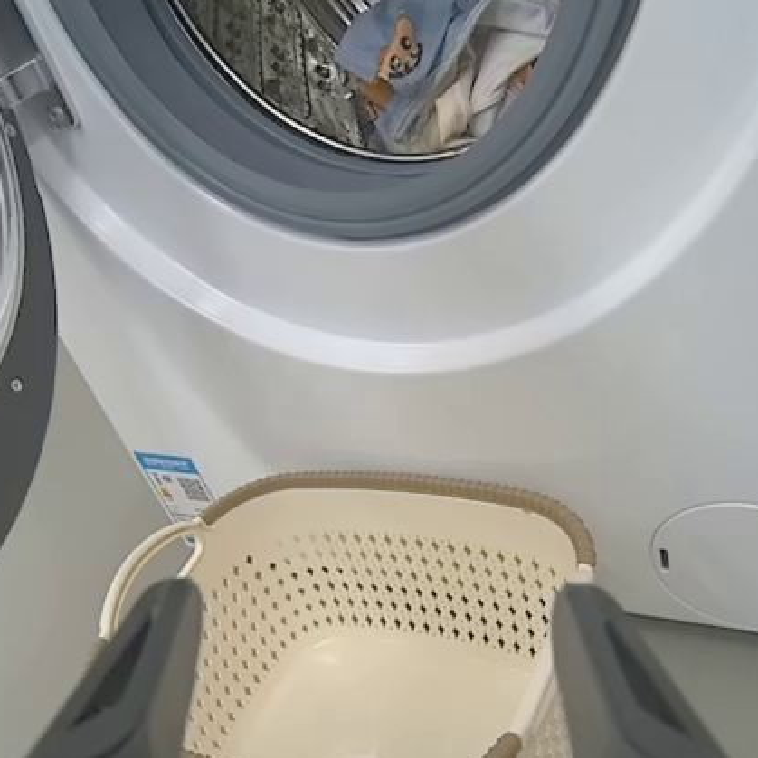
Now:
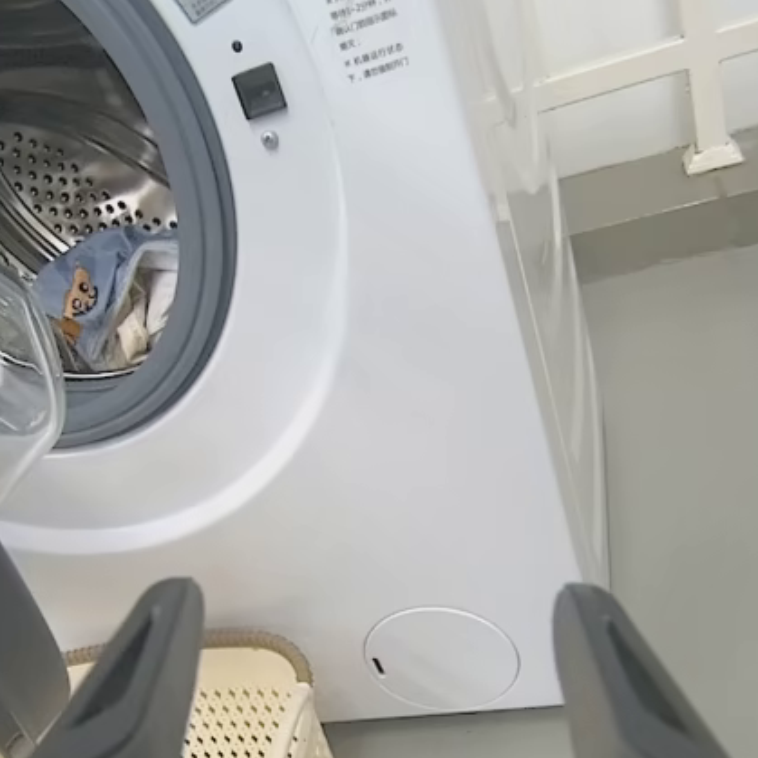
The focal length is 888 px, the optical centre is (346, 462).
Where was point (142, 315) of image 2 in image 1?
[467, 87]
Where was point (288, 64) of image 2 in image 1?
out of view
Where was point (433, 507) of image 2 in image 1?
out of view
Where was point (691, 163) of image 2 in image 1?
out of view
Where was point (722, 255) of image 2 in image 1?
out of view
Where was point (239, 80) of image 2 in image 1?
out of view
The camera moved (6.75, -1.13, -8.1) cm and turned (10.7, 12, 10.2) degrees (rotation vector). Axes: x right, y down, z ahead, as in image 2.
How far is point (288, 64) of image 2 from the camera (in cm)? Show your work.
In image 1: out of view, so can't triangulate
Depth ≈ 40.4 cm
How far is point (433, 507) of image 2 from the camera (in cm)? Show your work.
In image 1: out of view, so can't triangulate
Depth ≈ 51.7 cm
